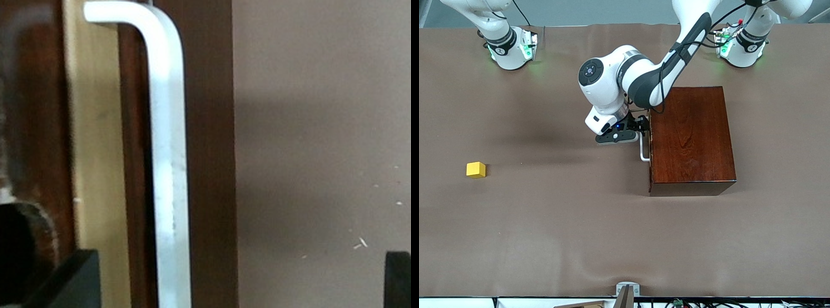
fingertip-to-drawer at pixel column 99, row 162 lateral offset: Left by 5.2cm
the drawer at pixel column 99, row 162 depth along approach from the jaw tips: 1.4cm
